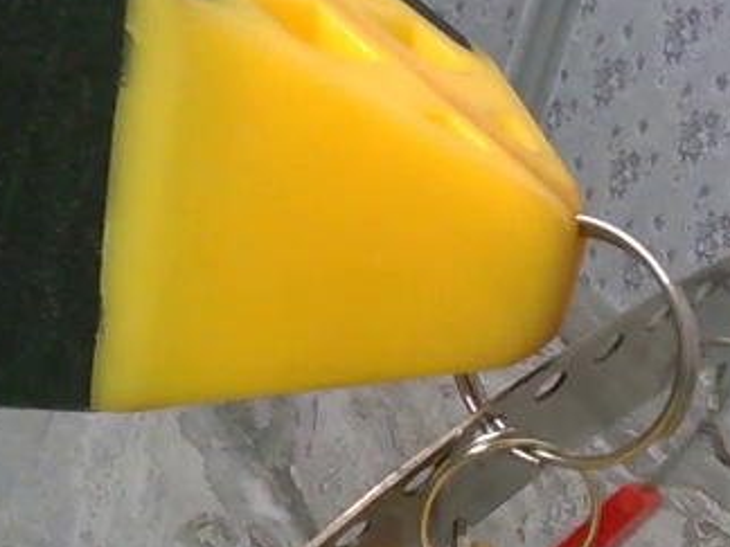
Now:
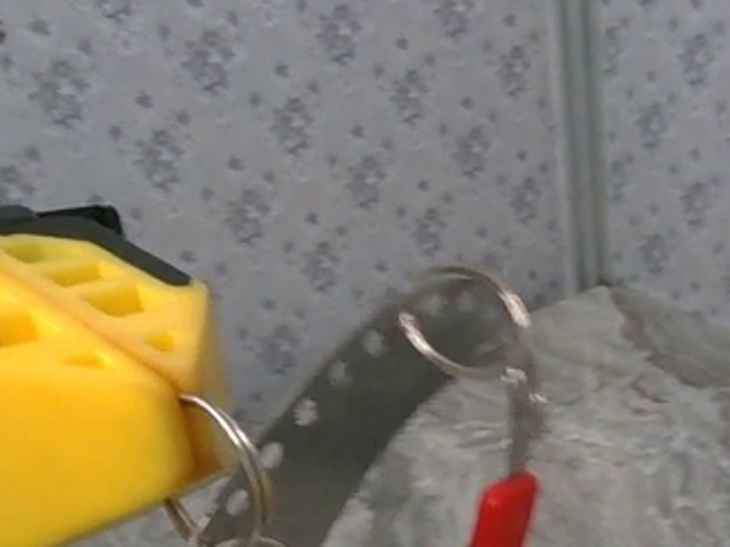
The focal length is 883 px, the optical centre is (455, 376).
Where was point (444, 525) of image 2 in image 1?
[306, 415]
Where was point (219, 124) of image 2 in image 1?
out of view
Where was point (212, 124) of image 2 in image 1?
out of view
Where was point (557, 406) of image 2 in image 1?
hidden
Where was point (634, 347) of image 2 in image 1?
hidden
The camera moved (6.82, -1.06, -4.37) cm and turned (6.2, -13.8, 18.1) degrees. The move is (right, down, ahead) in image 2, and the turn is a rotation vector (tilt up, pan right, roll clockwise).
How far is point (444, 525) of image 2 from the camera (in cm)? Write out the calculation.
Same point in image 1: (306, 415)
Lens distortion: small
Corrected for the turn = (306, 415) rotated by (-6.2, 13.8, -18.1) degrees = (551, 521)
Shift in x = 551 - 444 = 107 px
Pixels from centre = 551 - 455 = 96 px
Depth = (focal length * move right - pixels from centre * move ahead) / shift = (883 * 6.82 - 96 * (-4.37)) / 107 = (6022.06 - (-419.52)) / 107 = 6441.58 / 107 = 60.2 cm
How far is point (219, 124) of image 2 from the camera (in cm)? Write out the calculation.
Same point in image 1: out of view, so can't triangulate
Depth ~ 72.1 cm
